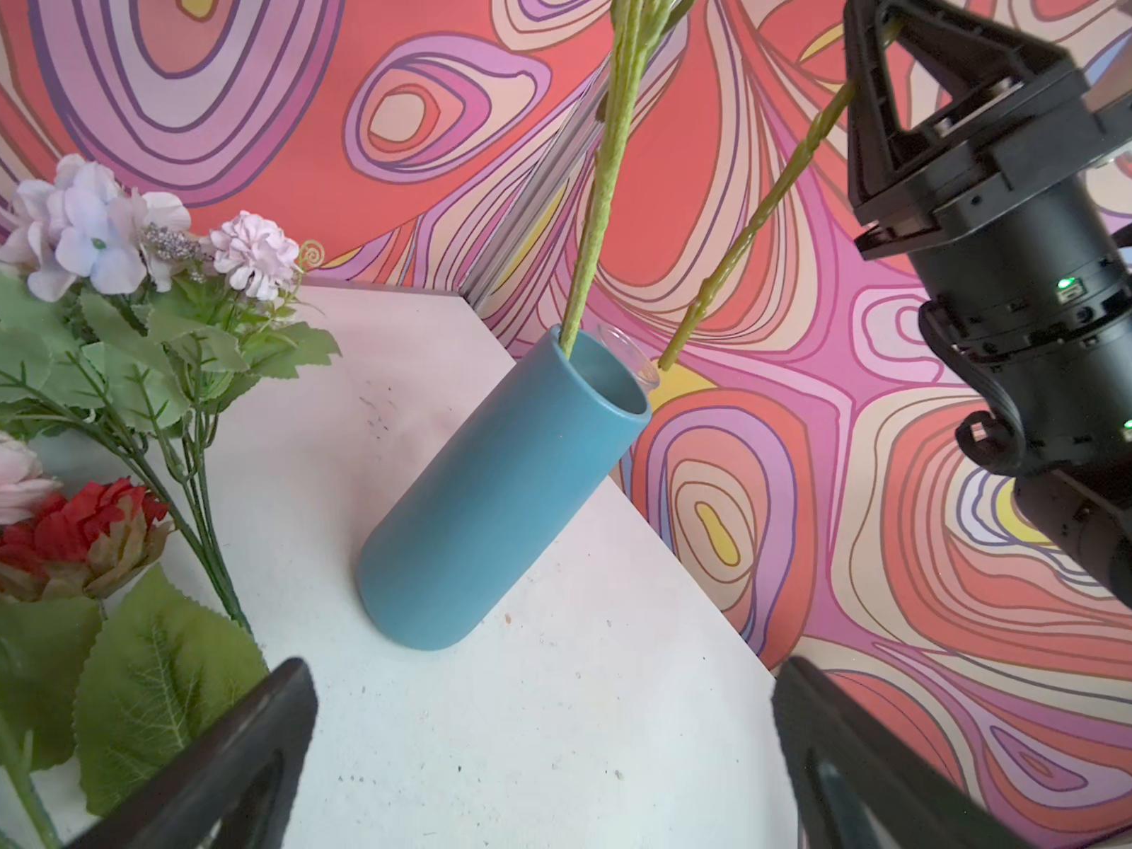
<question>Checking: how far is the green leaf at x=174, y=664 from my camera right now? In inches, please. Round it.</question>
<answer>8 in.</answer>
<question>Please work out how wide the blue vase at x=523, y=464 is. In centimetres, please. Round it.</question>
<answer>8 cm.</answer>
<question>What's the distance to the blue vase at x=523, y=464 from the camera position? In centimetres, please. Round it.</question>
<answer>25 cm.</answer>
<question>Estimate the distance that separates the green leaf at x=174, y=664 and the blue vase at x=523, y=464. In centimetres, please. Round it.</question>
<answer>17 cm.</answer>
